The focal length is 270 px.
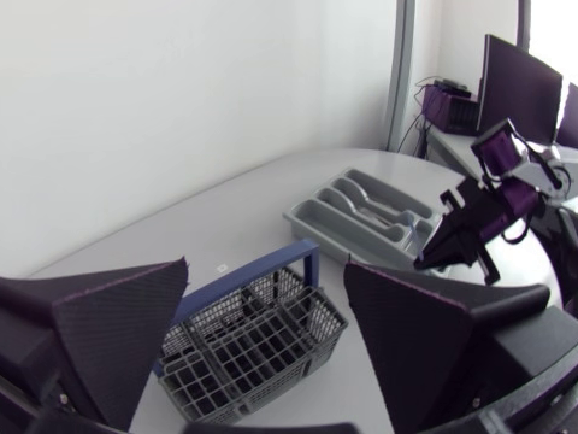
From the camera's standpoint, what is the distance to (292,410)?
1.045 ft

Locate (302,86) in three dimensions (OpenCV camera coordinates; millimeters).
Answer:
(51, -428, 827)

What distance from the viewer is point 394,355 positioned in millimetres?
68

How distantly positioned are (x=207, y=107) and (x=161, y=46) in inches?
8.02

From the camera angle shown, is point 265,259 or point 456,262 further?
point 456,262

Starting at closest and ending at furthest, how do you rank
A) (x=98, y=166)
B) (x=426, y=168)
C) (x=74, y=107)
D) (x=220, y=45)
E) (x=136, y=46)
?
(x=74, y=107), (x=136, y=46), (x=98, y=166), (x=220, y=45), (x=426, y=168)

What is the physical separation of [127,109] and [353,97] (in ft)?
2.934

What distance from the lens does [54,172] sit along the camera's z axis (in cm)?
41.6

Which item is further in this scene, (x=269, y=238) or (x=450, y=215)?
(x=269, y=238)

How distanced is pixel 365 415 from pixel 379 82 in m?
1.301

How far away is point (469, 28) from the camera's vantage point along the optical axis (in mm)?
1321

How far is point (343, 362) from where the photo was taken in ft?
1.250

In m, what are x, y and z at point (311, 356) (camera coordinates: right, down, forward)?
(0.027, 0.157, 0.280)

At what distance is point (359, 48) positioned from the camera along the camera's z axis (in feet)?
3.073

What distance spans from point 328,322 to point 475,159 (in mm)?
1058

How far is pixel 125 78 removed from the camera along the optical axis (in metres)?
0.444

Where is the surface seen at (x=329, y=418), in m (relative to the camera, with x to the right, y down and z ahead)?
(0.062, 0.287, 0.308)

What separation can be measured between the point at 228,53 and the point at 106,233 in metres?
0.553

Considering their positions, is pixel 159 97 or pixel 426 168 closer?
pixel 159 97

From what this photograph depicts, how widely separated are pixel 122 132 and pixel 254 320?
48.7cm

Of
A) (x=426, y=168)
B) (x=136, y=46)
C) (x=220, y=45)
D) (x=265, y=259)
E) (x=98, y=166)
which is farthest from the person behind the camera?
(x=426, y=168)

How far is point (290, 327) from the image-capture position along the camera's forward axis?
0.313 metres

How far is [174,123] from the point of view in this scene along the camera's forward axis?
1.922 ft
